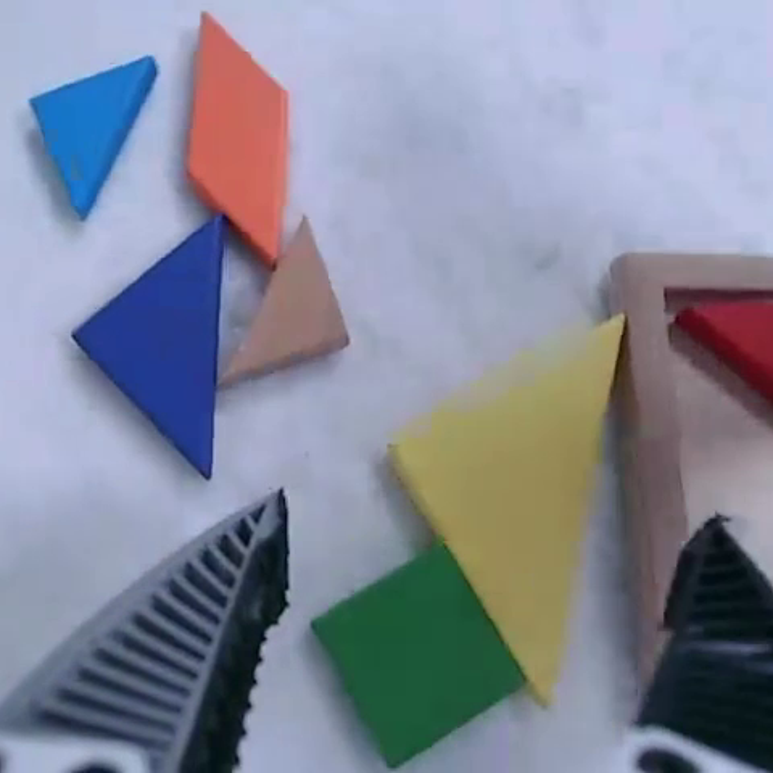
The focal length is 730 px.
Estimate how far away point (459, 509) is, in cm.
17.3
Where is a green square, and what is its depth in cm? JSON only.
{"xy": [419, 653], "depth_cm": 16.4}
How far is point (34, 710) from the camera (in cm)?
8.1
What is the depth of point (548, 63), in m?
0.206
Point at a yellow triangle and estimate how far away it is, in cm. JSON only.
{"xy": [522, 467], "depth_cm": 17.7}
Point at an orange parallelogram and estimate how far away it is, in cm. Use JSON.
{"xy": [240, 137], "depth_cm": 18.5}
